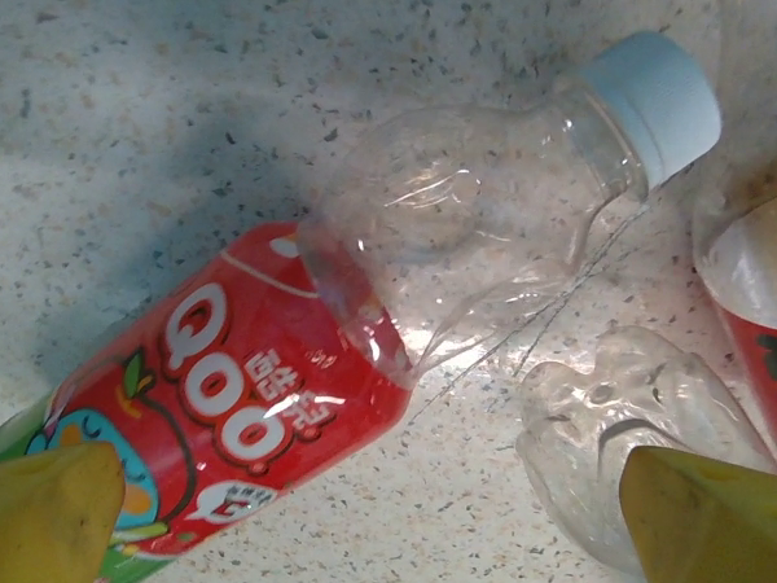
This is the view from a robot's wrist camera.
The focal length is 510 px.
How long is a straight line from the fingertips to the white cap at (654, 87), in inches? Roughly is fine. About 4 in from the white cap at (654, 87).
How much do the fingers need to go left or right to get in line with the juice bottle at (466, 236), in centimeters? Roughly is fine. Estimate: 3 cm right.
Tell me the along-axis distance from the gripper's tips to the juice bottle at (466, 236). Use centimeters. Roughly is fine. Still 7 cm.
